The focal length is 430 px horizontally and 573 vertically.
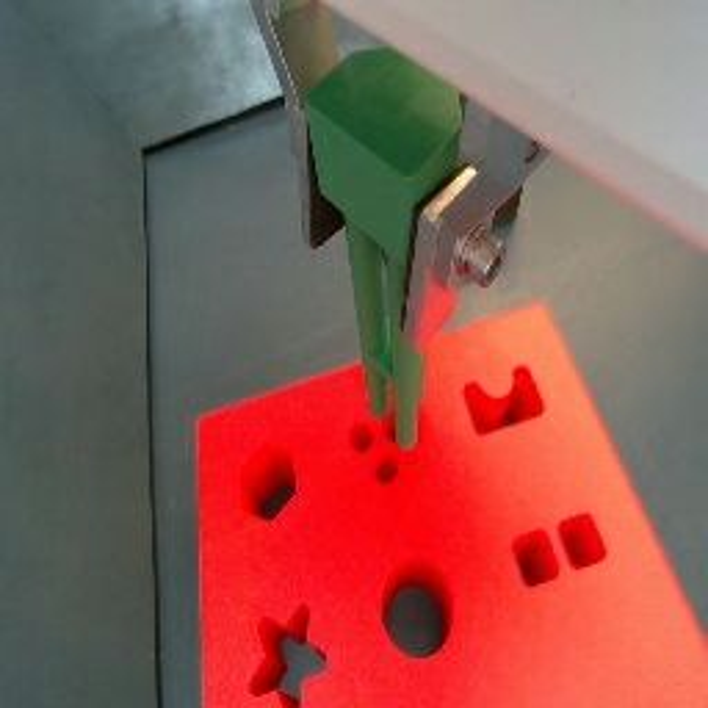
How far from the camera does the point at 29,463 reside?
0.25m

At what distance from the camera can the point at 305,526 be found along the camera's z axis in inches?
9.27

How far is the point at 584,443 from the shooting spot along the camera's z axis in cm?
23.8

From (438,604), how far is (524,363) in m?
0.12

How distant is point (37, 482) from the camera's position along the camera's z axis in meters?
0.25

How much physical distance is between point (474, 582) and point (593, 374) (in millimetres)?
167

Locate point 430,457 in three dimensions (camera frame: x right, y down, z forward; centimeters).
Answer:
(4.8, 4.3, 24.4)

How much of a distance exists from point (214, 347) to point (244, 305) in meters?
0.04

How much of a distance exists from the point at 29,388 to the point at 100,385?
0.04m

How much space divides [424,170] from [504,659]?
0.571ft

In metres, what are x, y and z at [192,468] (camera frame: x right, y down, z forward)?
(-0.111, 0.061, 0.312)

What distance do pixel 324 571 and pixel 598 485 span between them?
5.85 inches

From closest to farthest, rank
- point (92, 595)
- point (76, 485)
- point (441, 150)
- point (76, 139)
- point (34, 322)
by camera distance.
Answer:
point (441, 150)
point (92, 595)
point (76, 485)
point (34, 322)
point (76, 139)

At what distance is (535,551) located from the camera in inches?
9.09

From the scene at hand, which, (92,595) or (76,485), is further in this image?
(76,485)

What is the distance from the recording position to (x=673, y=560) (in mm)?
254

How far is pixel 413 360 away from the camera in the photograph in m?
0.17

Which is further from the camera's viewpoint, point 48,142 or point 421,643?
point 48,142

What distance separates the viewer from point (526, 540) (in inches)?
8.91

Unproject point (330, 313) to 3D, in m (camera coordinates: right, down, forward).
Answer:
(-0.012, -0.027, 0.358)

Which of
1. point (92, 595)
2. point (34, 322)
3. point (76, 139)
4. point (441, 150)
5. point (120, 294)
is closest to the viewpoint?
point (441, 150)

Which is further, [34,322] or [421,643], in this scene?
[34,322]

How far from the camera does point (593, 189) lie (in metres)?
0.39
